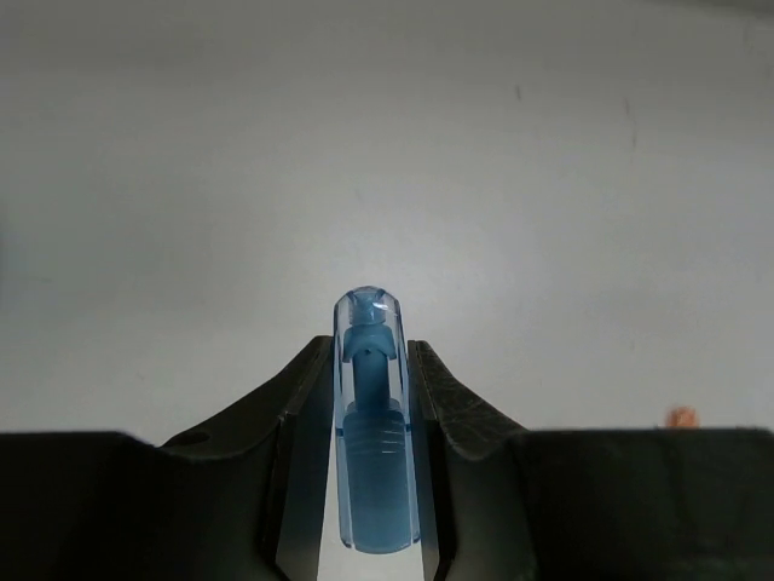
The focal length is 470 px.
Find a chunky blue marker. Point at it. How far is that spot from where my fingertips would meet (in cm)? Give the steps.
Where the fingertips would meet: at (371, 349), depth ≈ 14.9 cm
Chunky blue marker: at (375, 456), depth ≈ 13.1 cm
Forward = object depth − fingertip depth = 13.1 − 14.9 = -1.8 cm
Right of the fingertips ≈ 0.2 cm
Down from the fingertips ≈ 2.8 cm
Straight-line distance = √(forward² + right² + down²) = √((-1.8)² + 0.2² + 2.8²) = 3.3 cm
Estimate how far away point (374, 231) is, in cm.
34.1
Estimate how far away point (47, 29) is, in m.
0.308
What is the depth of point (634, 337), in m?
0.381
